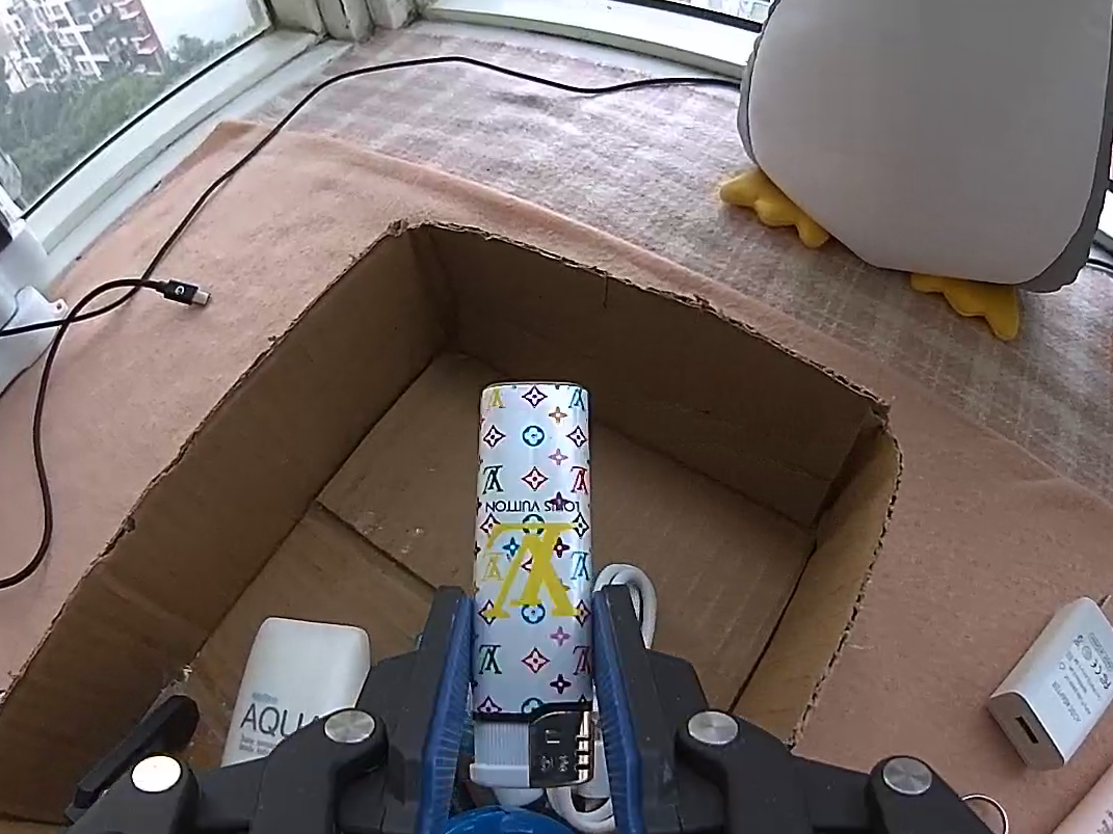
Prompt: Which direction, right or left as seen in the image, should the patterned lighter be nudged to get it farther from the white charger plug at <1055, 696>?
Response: left

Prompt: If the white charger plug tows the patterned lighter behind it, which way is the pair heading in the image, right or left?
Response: right

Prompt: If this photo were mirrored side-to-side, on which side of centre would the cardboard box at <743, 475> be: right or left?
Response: left

